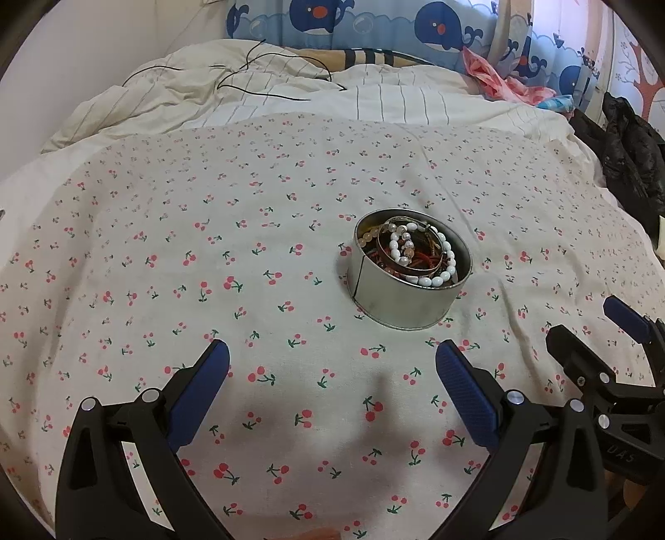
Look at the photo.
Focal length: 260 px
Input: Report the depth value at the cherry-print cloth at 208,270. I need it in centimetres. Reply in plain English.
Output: The cherry-print cloth at 208,270 sits about 21.7 cm away.
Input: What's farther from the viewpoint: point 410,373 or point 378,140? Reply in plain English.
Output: Point 378,140 is farther.
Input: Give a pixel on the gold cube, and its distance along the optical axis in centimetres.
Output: This image doesn't seem to have a gold cube in it.
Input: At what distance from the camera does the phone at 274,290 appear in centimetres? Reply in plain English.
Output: I'd need a view that shows the phone, and this one doesn't.
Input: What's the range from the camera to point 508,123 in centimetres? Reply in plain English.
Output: About 48.4 cm.
